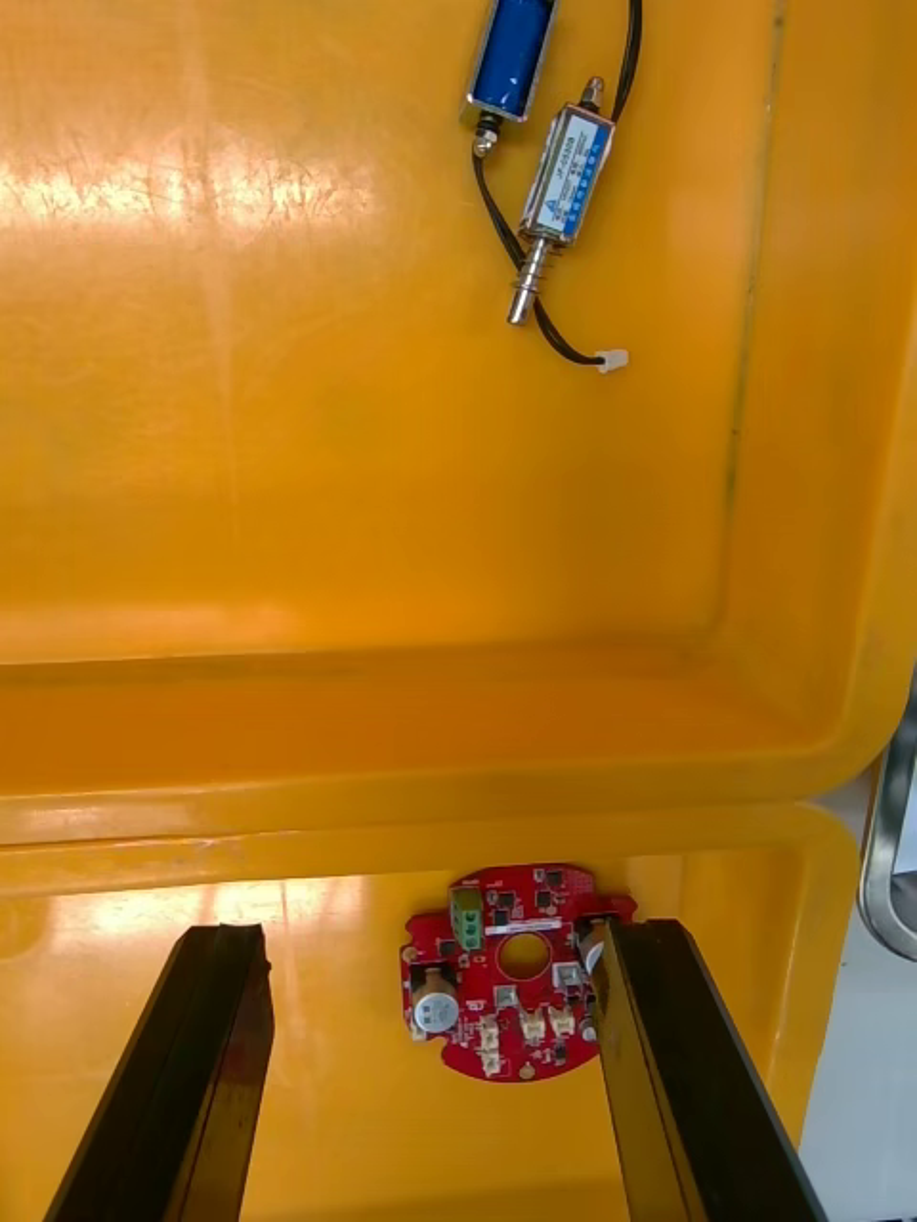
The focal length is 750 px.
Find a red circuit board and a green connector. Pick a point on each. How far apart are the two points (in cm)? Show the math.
Red circuit board: pixel (497, 1024), depth: about 27.9 cm
Green connector: pixel (467, 909), depth: about 26.8 cm
Gap in the image plane: about 4.9 cm
Depth gap = 27.9 - 26.8 = 1.1 cm
Distance = sqrt(gap in the image plane^2 + depth gap^2) = sqrt(4.9^2 + 1.1^2) = 5.0 cm
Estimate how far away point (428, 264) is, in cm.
20.6
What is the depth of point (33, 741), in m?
0.200
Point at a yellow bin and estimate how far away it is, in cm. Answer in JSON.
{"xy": [287, 548], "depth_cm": 23.0}
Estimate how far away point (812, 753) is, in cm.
19.1
